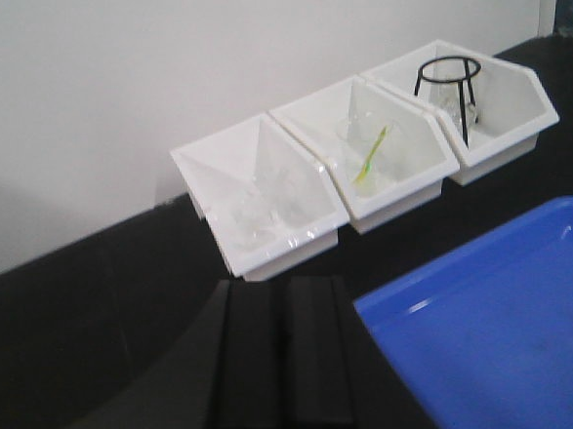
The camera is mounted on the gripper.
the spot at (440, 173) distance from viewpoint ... 0.60m
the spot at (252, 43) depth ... 0.71m
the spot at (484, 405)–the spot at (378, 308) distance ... 0.13m
